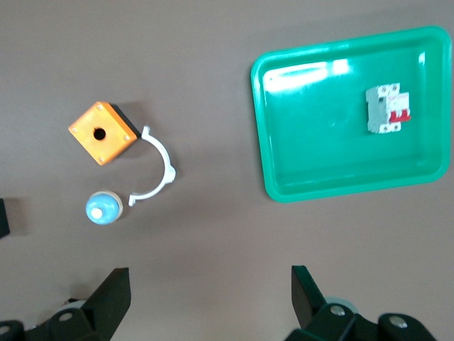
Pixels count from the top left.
Operator: Is the orange box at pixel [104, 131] on the gripper's right or left side?
(A) right
(B) left
Robot: B
Operator: What two moves in the plane normal to the approach direction would put the TCP in line with the white curved strip?
(A) 9.5cm to the left, 2.1cm up
(B) 9.5cm to the right, 2.1cm down
(C) 9.5cm to the left, 2.1cm down
(D) 9.5cm to the right, 2.1cm up
Robot: A
Operator: How far is it, along the gripper's heading, from the fingertips to the white curved strip?
(A) 71.9cm
(B) 50.0cm
(C) 34.8cm
(D) 103.3cm
Robot: C
Operator: Tell me the along-axis distance from the gripper's tips to the orange box.
(A) 30.6cm
(B) 20.6cm
Robot: A
Operator: Relative to my gripper, is the blue knob on the left or the right?
(A) right
(B) left
Robot: B
Operator: by how far is the orange box above or below the gripper axis in the wrist cam image
(A) 9.1cm down
(B) 9.1cm up
Robot: B
Operator: From the fingertips, how far forward (along the gripper axis) is the blue knob?
(A) 92.3cm
(B) 33.3cm
(C) 46.8cm
(D) 65.7cm
Robot: B
